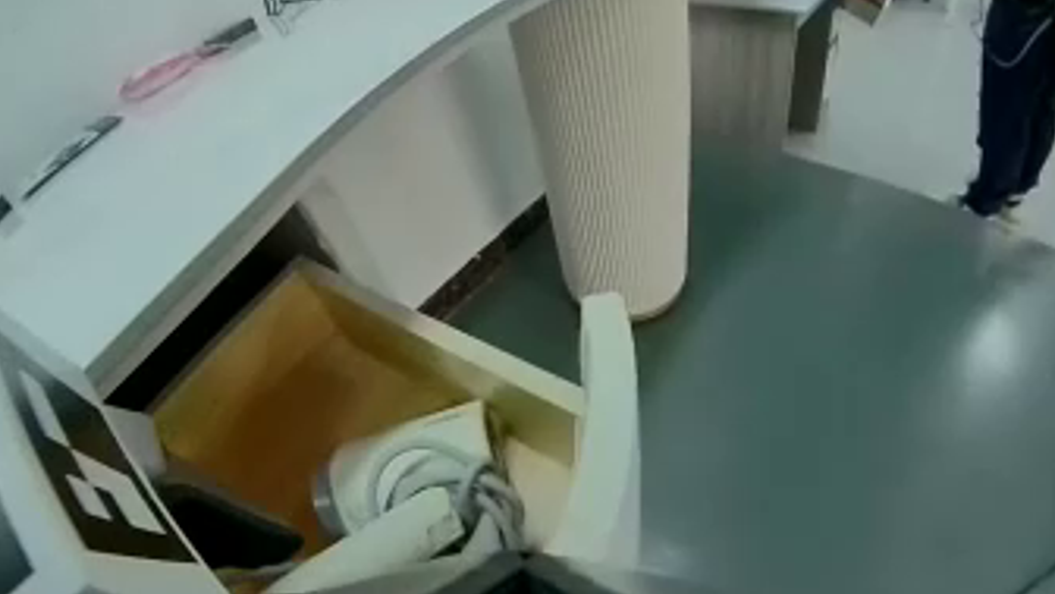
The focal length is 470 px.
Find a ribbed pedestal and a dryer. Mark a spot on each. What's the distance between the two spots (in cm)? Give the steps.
Ribbed pedestal: at (616, 130), depth: about 67.5 cm
Dryer: at (400, 479), depth: about 24.7 cm
Difference across the image: about 43.1 cm
Depth difference = 67.5 - 24.7 = 42.8 cm
Straight-line distance = sqrt(difference across the image^2 + depth difference^2) = sqrt(43.1^2 + 42.8^2) = 60.7 cm
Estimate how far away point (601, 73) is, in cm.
60.9
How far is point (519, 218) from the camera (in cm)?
124.2
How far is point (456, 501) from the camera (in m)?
0.232
